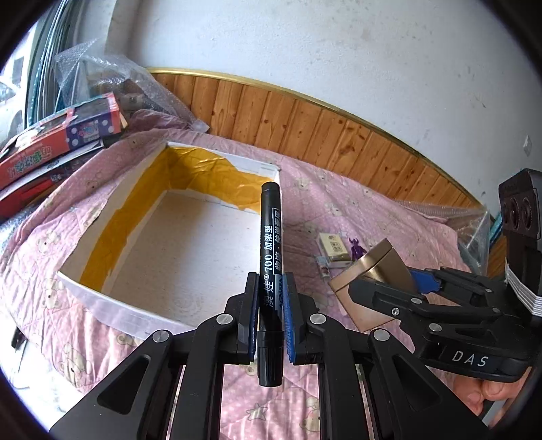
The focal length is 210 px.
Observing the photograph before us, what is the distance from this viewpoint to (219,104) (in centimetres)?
63.3

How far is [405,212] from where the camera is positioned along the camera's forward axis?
68.7 centimetres

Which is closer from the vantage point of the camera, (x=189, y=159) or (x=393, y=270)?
(x=393, y=270)

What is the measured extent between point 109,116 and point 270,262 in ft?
1.81

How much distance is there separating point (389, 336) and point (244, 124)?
0.74m

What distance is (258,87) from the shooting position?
1.904 feet

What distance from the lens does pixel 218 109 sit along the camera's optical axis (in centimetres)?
64.7

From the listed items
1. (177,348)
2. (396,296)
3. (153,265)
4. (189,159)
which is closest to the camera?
(177,348)

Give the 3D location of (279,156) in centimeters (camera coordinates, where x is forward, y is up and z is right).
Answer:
(68.5, 23.3, 3.9)

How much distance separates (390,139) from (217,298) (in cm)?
71.7

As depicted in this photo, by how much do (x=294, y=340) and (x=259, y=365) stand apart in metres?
0.04

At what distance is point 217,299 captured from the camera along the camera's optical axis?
0.939 ft

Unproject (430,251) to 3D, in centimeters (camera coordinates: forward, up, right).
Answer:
(55.5, -9.2, 55.4)

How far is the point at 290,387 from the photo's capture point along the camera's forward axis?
0.705 ft

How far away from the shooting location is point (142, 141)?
500mm

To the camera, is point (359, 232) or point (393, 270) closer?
point (393, 270)

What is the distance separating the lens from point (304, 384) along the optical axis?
22.1cm

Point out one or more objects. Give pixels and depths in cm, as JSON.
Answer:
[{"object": "black marker", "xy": [270, 257], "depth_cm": 12.3}]
